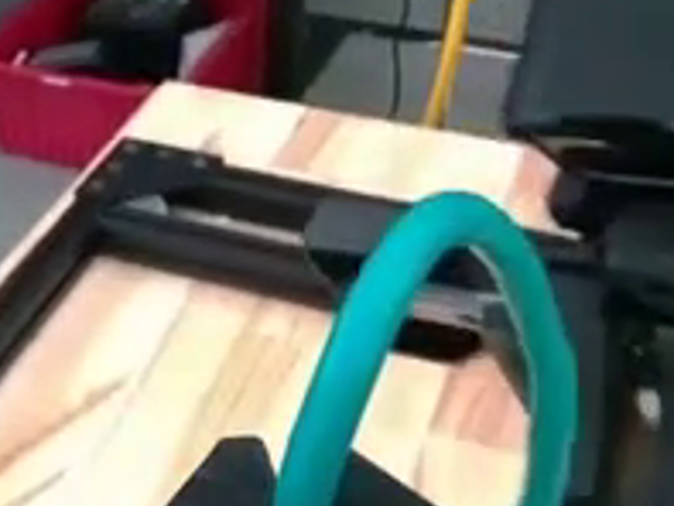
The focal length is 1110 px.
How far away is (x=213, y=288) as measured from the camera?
54.5 cm

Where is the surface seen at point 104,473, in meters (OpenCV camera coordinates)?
(-0.096, 0.090, 0.442)

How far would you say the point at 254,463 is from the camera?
0.097 meters

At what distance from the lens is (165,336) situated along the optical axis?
1.686ft

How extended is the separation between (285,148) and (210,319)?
15.3 cm

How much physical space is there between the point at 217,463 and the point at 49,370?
1.349ft

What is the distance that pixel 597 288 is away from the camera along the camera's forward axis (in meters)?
0.245

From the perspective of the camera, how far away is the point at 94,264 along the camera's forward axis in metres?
0.553

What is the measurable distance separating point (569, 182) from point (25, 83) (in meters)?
1.886

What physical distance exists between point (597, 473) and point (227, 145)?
0.441m

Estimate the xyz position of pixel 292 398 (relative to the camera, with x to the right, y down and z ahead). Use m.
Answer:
(-0.021, 0.064, 0.487)

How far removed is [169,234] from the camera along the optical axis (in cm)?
55.0

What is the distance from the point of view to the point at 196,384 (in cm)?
49.0

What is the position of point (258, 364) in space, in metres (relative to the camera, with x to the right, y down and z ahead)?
(-0.037, 0.051, 0.504)

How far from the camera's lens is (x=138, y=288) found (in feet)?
1.774

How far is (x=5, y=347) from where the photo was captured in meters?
0.485
